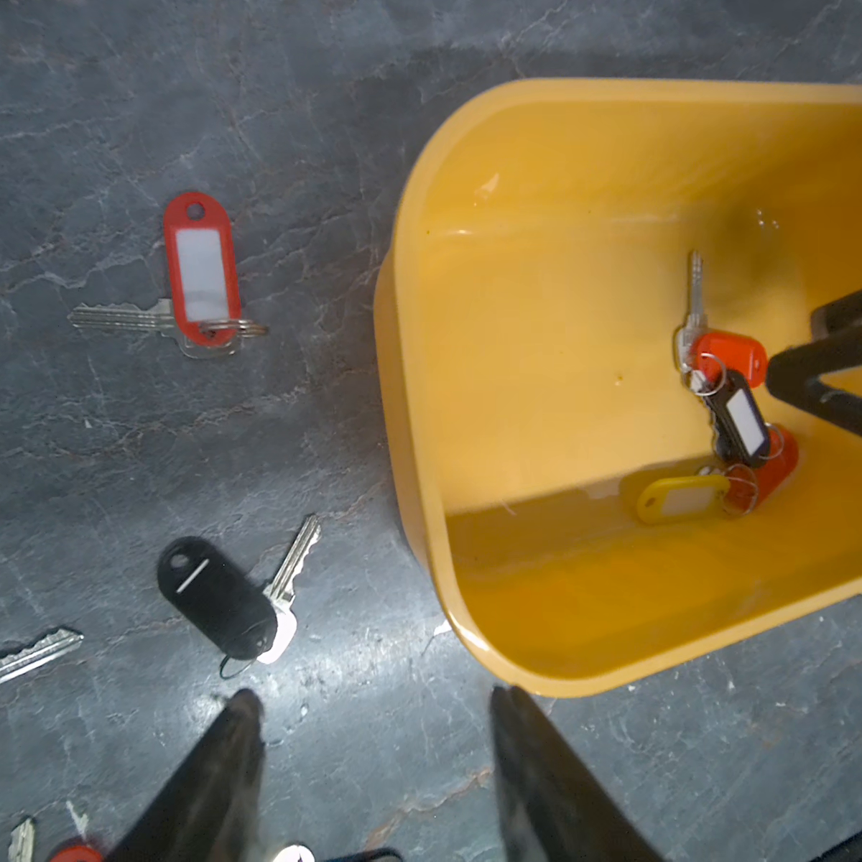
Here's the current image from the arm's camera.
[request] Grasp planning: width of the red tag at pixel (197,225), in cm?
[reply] 2.2 cm
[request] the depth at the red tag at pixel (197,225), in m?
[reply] 0.166 m
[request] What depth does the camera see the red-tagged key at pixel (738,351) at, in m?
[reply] 0.227 m
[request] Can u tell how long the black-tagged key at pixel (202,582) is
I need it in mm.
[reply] 50 mm
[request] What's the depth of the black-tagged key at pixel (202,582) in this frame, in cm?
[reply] 17.1 cm
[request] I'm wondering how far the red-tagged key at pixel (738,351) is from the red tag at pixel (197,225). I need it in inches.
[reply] 9.5 in
